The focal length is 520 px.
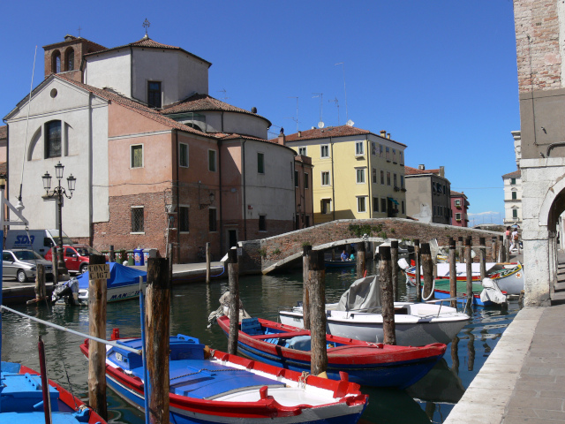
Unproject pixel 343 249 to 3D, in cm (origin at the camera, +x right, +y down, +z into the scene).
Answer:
(432, 264, 3672)

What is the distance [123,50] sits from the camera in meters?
28.9

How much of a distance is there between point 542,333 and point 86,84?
93.9 feet

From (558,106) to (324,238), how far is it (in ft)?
55.3

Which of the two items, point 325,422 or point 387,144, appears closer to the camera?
point 325,422

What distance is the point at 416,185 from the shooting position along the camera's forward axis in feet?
173

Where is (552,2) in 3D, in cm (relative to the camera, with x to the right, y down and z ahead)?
(515, -400, 995)

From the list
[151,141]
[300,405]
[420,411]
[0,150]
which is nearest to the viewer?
[300,405]

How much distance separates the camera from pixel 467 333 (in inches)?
458

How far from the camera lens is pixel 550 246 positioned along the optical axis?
45.9 feet

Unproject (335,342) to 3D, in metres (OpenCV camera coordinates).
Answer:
(0.85, 2.11, 8.44)

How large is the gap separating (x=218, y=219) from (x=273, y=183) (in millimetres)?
4066

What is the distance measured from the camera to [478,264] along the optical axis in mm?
19016

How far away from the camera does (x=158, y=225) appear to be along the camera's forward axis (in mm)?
24297

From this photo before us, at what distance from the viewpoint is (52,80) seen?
1079 inches

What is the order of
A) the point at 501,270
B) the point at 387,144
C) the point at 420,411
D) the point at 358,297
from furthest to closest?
the point at 387,144, the point at 501,270, the point at 358,297, the point at 420,411

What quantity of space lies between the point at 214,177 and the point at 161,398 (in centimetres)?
2270

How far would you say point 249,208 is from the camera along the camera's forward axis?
2756 cm

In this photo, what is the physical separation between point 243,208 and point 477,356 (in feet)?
61.1

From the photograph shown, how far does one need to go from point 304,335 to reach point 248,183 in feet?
63.3

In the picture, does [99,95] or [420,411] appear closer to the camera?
[420,411]

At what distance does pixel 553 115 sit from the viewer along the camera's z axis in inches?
394

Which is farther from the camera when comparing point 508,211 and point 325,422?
point 508,211
